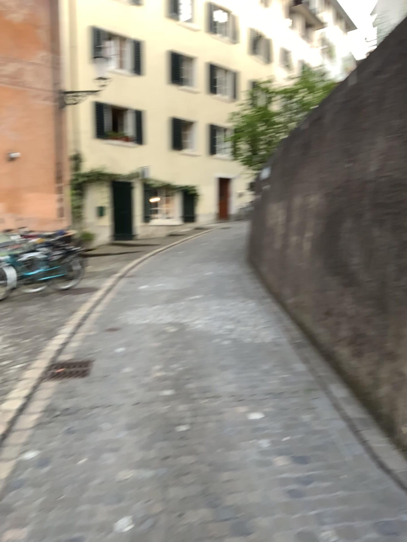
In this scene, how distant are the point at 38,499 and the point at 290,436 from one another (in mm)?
1536

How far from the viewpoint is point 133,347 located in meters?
4.83

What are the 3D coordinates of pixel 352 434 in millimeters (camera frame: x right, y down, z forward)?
(945, 1056, 2922)

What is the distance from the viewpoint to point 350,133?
390cm

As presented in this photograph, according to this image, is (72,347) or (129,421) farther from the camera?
(72,347)

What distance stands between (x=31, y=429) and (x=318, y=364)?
7.98 feet

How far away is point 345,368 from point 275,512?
62.4 inches

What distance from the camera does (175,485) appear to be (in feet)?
8.05

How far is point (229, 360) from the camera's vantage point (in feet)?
14.4

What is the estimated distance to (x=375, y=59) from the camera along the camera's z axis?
353 centimetres

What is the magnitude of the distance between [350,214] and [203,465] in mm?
2279

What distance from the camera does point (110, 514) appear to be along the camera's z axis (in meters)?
2.23

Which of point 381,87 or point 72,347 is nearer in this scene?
point 381,87

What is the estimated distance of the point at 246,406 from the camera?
339 centimetres

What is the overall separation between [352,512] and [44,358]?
331cm

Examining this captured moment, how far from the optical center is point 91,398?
11.8ft

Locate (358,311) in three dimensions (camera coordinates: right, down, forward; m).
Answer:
(1.16, 0.31, 3.43)

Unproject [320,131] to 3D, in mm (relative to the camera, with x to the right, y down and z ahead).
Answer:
(1247, -1490, 4914)

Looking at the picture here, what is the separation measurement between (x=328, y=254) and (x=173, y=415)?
2051 mm

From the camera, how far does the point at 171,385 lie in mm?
3812
